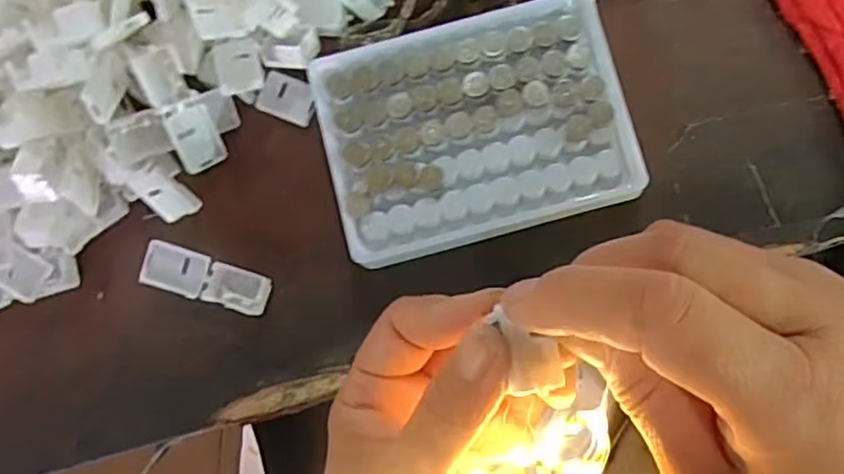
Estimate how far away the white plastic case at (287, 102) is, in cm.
31.4
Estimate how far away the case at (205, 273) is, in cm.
30.3
